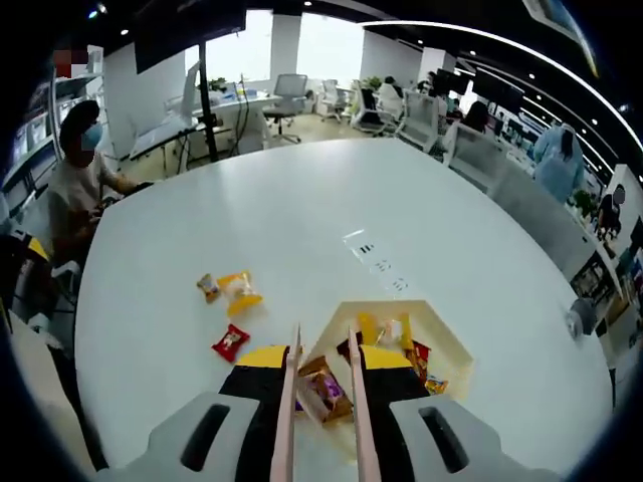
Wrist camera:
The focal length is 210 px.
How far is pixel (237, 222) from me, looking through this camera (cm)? About 37.2 cm.
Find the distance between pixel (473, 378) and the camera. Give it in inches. About 7.9 in.
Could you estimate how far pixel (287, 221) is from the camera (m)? About 0.383 m.
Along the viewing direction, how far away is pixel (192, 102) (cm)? About 48.0 cm.
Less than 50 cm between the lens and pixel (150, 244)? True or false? True.
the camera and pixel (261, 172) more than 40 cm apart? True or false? True.
